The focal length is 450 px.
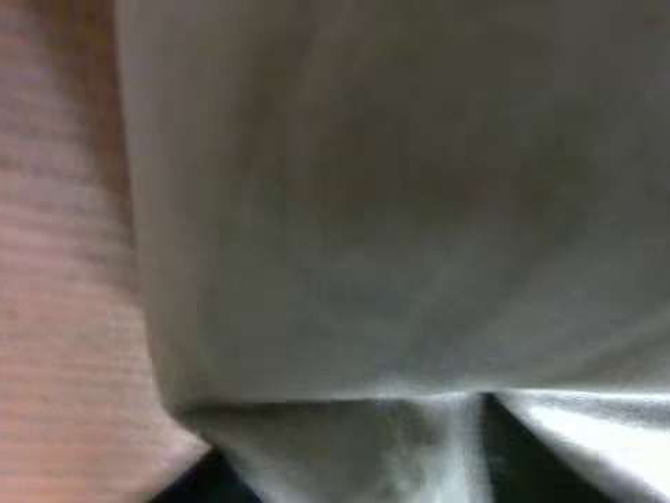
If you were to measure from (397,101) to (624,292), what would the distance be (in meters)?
0.06

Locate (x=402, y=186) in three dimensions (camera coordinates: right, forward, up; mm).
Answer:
(11, 70, 10)

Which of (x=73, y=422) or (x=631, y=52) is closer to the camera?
(x=631, y=52)

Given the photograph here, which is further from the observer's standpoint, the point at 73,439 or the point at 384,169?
the point at 73,439

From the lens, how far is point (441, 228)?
0.245 feet

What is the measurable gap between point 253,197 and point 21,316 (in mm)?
48

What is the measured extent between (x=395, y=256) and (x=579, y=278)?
0.04 metres

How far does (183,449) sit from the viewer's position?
0.11 meters

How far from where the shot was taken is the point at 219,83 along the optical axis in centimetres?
6.0

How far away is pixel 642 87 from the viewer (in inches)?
2.46

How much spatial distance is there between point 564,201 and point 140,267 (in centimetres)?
7.2

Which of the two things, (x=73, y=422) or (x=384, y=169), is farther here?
(x=73, y=422)

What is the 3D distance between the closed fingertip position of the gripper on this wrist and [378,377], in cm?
0.9

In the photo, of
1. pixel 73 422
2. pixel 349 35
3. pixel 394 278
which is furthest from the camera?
pixel 73 422

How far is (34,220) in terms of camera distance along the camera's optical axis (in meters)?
0.07

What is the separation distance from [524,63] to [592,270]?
44 mm

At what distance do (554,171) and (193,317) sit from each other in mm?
67

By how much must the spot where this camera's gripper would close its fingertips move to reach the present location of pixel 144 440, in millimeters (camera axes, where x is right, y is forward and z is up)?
(-51, 12, -9)

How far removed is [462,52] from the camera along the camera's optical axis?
59mm

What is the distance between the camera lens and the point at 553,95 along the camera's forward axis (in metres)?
0.06

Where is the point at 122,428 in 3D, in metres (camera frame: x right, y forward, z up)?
(-0.046, 0.104, -0.039)

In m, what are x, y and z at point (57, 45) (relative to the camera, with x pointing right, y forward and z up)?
(-0.033, 0.058, 0.025)

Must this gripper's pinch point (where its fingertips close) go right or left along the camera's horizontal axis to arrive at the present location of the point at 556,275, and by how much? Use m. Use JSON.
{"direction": "right", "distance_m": 0.034}

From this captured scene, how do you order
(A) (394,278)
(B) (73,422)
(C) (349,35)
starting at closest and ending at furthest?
(C) (349,35) → (A) (394,278) → (B) (73,422)

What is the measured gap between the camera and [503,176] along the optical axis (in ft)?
0.23

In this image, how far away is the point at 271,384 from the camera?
0.09 metres
